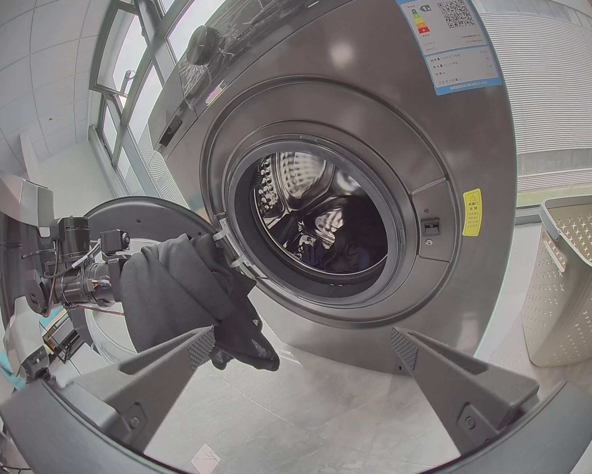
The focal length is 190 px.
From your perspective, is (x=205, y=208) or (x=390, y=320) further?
(x=205, y=208)

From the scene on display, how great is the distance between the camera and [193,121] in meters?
0.264

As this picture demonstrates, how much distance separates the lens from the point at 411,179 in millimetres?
176

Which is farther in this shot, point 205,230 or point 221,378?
point 221,378

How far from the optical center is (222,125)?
249 millimetres

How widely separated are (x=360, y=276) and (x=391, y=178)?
228mm

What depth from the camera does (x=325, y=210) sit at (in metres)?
0.597

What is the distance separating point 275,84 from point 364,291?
0.330 m

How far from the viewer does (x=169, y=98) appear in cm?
25.5

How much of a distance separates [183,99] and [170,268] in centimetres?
26.1

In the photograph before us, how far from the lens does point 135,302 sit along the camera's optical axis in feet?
0.516

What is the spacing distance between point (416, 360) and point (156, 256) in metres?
0.248

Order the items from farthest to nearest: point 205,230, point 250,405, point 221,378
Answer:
point 221,378 → point 250,405 → point 205,230

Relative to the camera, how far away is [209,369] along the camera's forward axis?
0.665m

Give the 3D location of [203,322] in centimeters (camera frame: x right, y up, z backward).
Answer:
(-10.1, -9.4, -18.7)

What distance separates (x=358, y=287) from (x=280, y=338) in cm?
42.8

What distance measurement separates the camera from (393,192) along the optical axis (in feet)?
0.640

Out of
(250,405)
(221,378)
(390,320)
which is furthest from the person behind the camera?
(221,378)

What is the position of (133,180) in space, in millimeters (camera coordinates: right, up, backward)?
(-2429, 838, -2255)

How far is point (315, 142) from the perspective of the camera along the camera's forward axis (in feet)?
0.669

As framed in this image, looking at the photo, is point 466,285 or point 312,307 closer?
point 466,285

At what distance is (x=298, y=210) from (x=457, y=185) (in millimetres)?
523

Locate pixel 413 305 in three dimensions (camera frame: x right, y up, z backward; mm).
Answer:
(185, -108, -262)
